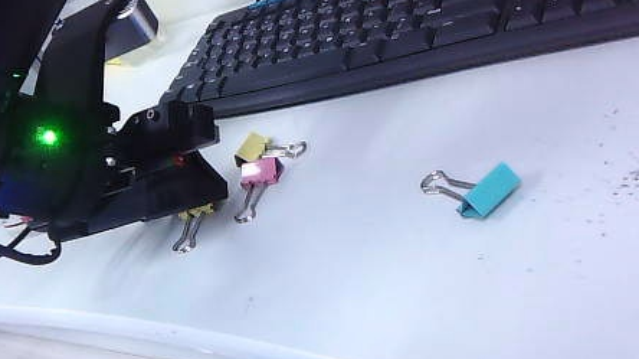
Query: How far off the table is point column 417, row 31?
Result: 23 mm
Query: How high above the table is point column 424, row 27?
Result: 24 mm
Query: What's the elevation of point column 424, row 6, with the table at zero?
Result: 25 mm
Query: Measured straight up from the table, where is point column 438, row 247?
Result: 0 mm
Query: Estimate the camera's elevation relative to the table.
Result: 202 mm
